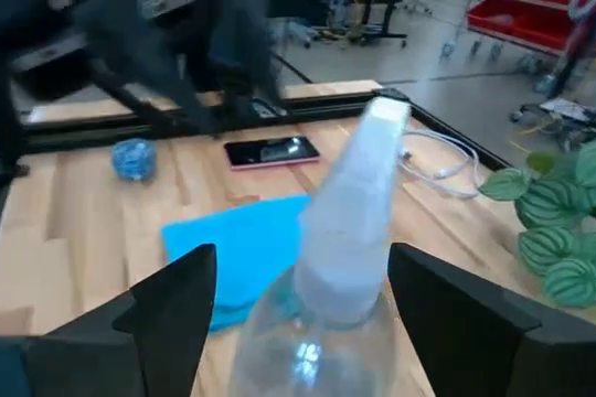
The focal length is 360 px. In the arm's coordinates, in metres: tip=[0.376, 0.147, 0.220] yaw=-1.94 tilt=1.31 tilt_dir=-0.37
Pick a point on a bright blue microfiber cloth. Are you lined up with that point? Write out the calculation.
Bright blue microfiber cloth: at (252, 232)
Where the gripper would land, going straight down: below the image
Offset right in the image: about -0.034 m
Offset up in the image: about 0.261 m
Image right, in the arm's axes = (cos(yaw), sin(yaw)) = (cos(-1.94), sin(-1.94)) = (-0.361, -0.933)
Image up, in the arm's axes = (-sin(yaw), cos(yaw)) = (0.933, -0.361)
Move = offset right * image right + offset up * image up = -0.034 * (-0.361, -0.933) + 0.261 * (0.933, -0.361) = (0.256, -0.062) m
New position = tip + move = (0.376, 0.147) + (0.256, -0.062) = (0.632, 0.085) m
Distance to move = sqrt(0.256^2 + (-0.062)^2) = 0.263 m
Lined up (within 0.02 m)? 0.263 >= 0.02, so no
